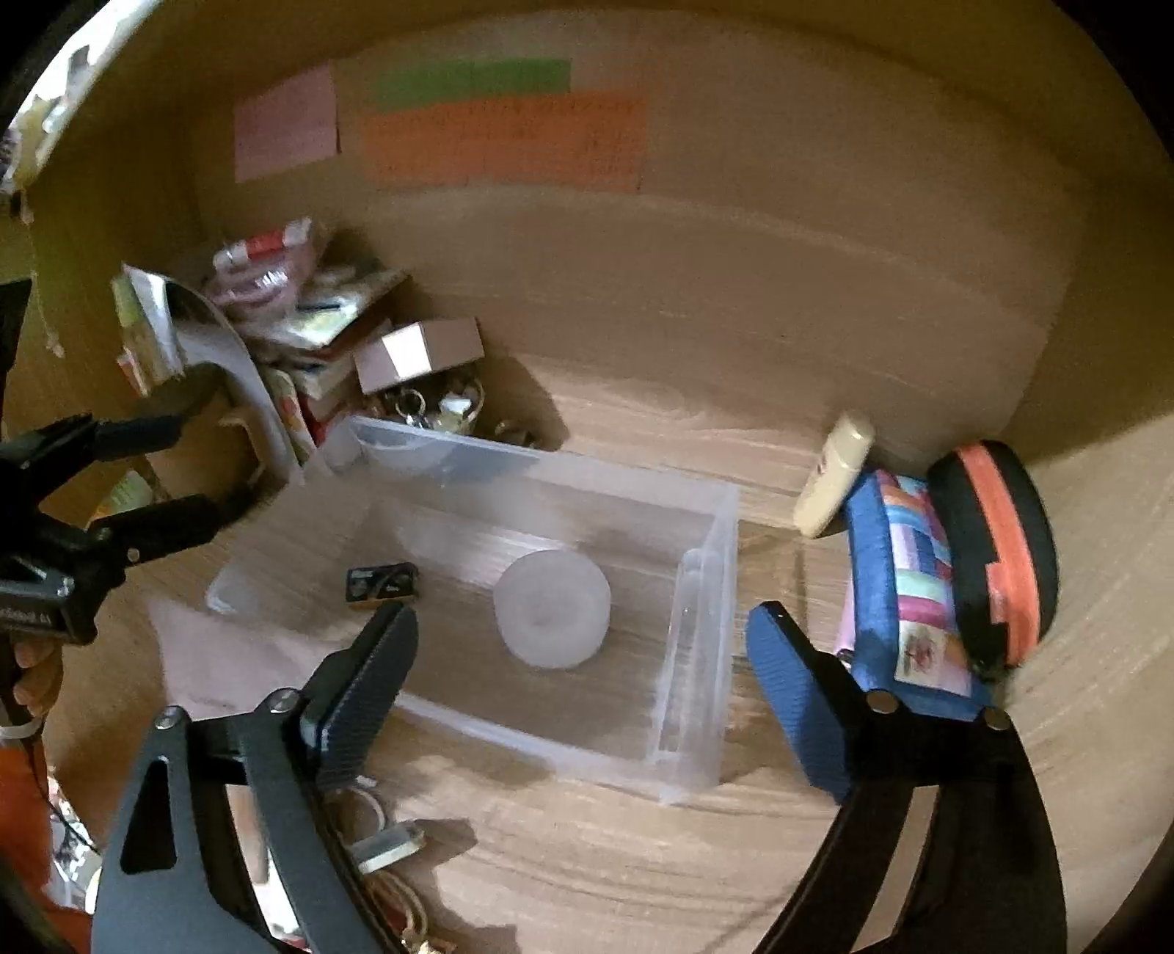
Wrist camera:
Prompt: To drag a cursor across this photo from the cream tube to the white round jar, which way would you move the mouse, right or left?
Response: left

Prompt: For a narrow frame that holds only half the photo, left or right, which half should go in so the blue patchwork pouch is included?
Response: right

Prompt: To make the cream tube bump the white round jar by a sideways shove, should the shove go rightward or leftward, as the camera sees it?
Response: leftward

